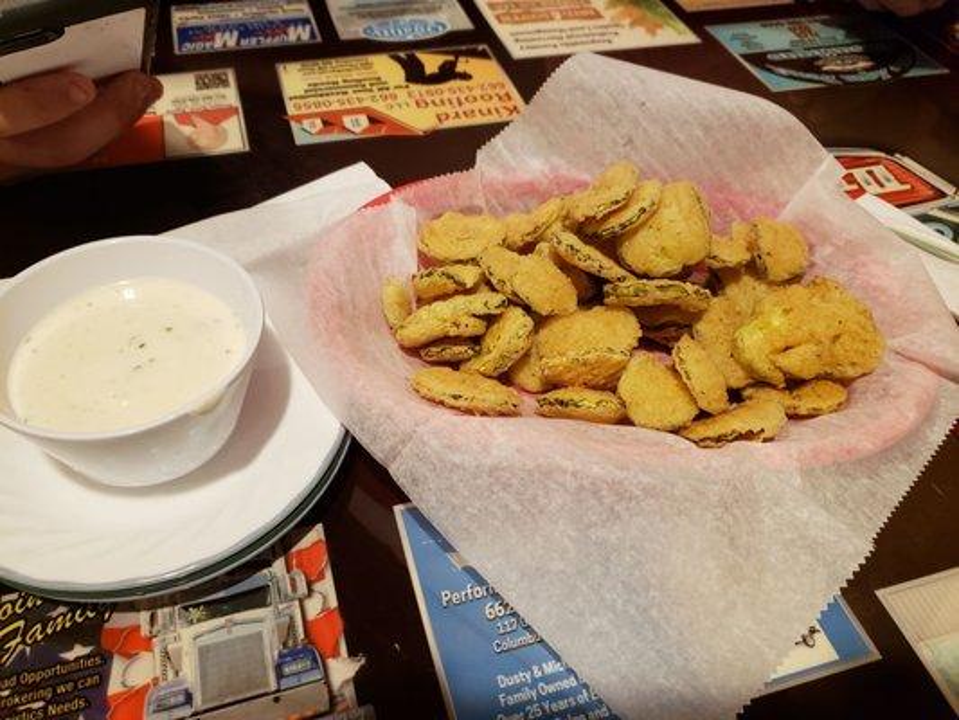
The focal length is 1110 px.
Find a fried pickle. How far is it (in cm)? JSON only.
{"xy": [466, 391], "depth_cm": 39.5}
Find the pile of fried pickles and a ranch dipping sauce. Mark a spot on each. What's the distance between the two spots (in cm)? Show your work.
Pile of fried pickles: at (623, 296), depth ~ 42.4 cm
Ranch dipping sauce: at (123, 355), depth ~ 39.7 cm
Difference across the image ~ 18.4 cm
Depth difference = 42.4 - 39.7 = 2.7 cm
Total distance = sqrt(difference across the image**2 + depth difference**2) = sqrt(18.4**2 + 2.7**2) = 18.6 cm
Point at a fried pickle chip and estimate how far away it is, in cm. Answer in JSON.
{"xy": [808, 335], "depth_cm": 41.6}
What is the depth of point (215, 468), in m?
0.397
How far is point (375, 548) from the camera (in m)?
0.407
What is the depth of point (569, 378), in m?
0.413
